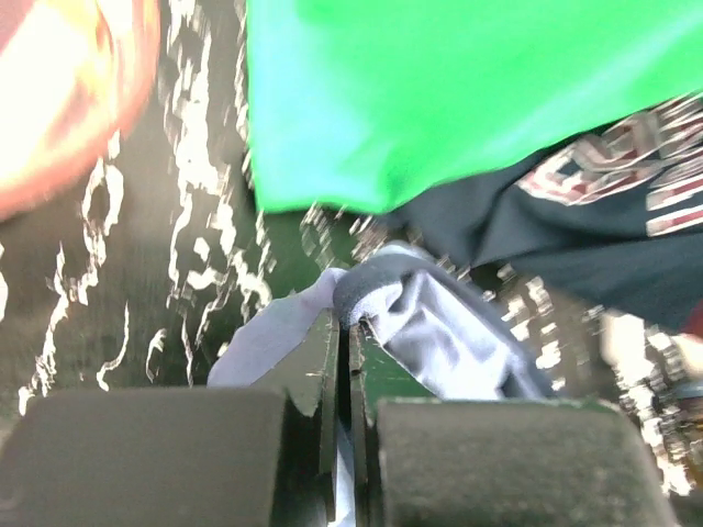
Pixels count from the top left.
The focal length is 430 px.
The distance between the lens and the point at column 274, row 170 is 31 cm.
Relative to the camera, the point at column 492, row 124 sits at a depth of 26 cm.
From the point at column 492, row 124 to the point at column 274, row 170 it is 15 cm.
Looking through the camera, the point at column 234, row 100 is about 34 cm away.
